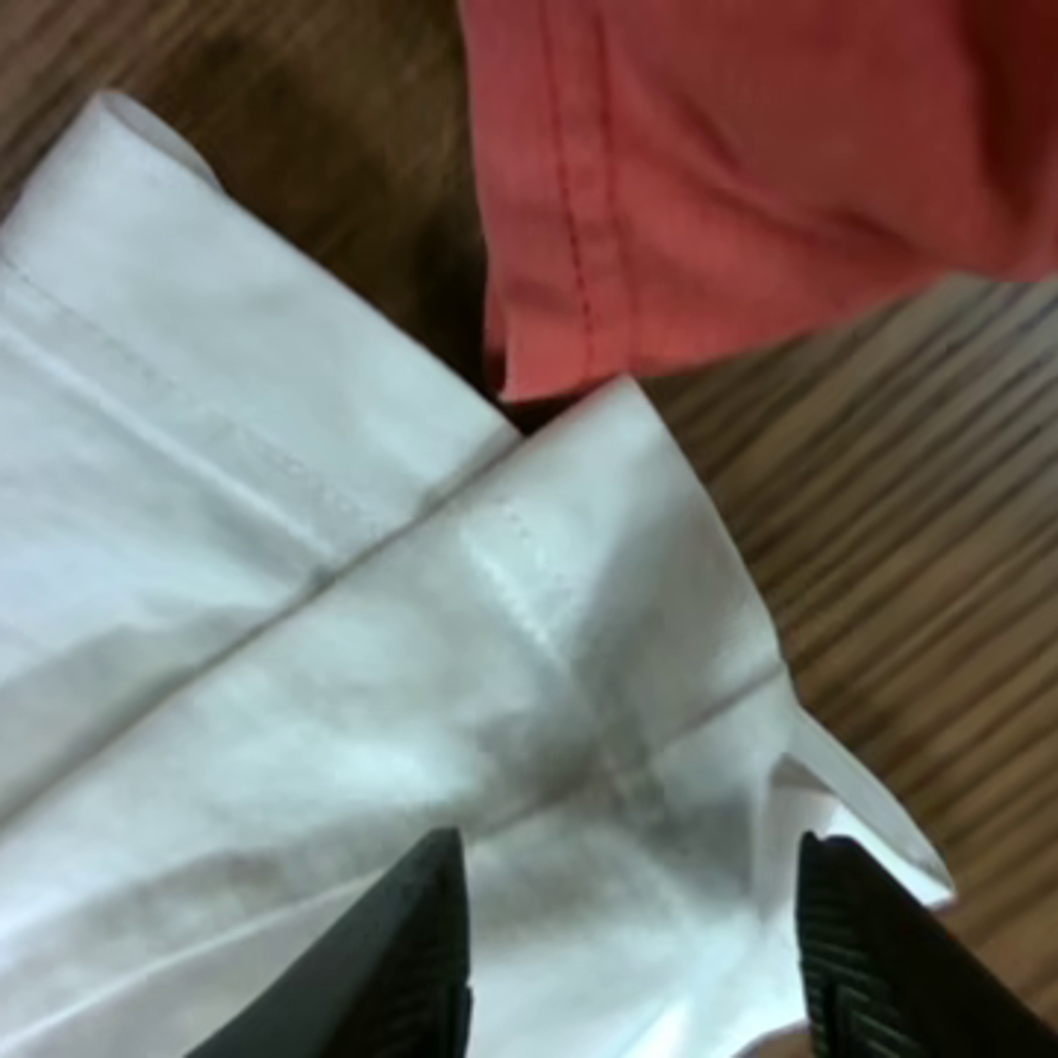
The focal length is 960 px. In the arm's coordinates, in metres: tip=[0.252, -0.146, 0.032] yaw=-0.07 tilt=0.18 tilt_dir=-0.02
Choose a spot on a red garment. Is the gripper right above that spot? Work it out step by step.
Red garment: at (765, 157)
Going straight down, the gripper lands at: (612, 700)
Error right in the image ≈ 0.012 m
Error up in the image ≈ 0.066 m
Image right, in the arm's axes = (cos(yaw), sin(yaw)) = (cos(-0.07), sin(-0.07)) = (0.998, -0.070)
Image up, in the arm's axes = (-sin(yaw), cos(yaw)) = (0.070, 0.998)
Move = error right × image right + error up × image up = 0.012 × (0.998, -0.070) + 0.066 × (0.070, 0.998) = (0.017, 0.065) m
Goal = tip + move = (0.252, -0.146) + (0.017, 0.065) = (0.269, -0.081) m
Length of the move = √(0.017² + 0.065²) = 0.067 m
Lined up (within 0.02 m)? 0.067 ≥ 0.02, so no
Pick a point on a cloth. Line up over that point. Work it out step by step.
Cloth: at (189, 621)
Going straight down, the gripper lands at: (612, 700)
Error right in the image ≈ -0.050 m
Error up in the image ≈ 0.013 m
Image right, in the arm's axes = (cos(yaw), sin(yaw)) = (cos(-0.07), sin(-0.07)) = (0.998, -0.070)
Image up, in the arm's axes = (-sin(yaw), cos(yaw)) = (0.070, 0.998)
Move = error right × image right + error up × image up = -0.050 × (0.998, -0.070) + 0.013 × (0.070, 0.998) = (-0.049, 0.016) m
Goal = tip + move = (0.252, -0.146) + (-0.049, 0.016) = (0.203, -0.130) m
Length of the move = √((-0.049)² + 0.016²) = 0.052 m
Already lined up (within 0.02 m)? 0.052 ≥ 0.02, so no
